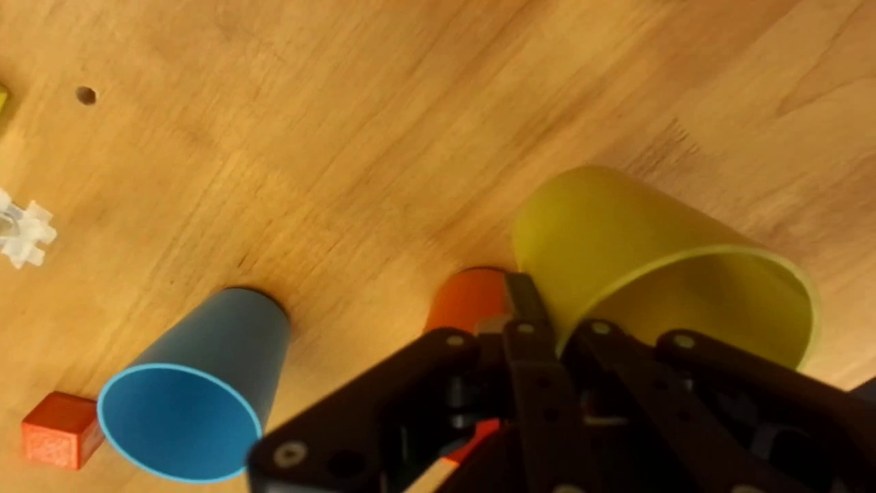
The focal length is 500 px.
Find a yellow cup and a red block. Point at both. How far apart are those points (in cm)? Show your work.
Yellow cup: pixel (634, 262), depth: about 13.2 cm
Red block: pixel (62, 433), depth: about 32.4 cm
Difference in the image plane: about 31.6 cm
Depth difference = 32.4 - 13.2 = 19.2 cm
Distance = sqrt(difference in the image plane^2 + depth difference^2) = sqrt(31.6^2 + 19.2^2) = 37.0 cm
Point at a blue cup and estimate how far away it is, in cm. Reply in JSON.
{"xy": [183, 405], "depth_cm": 28.0}
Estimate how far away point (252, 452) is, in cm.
8.5
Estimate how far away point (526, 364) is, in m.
0.104
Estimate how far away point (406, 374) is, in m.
0.107
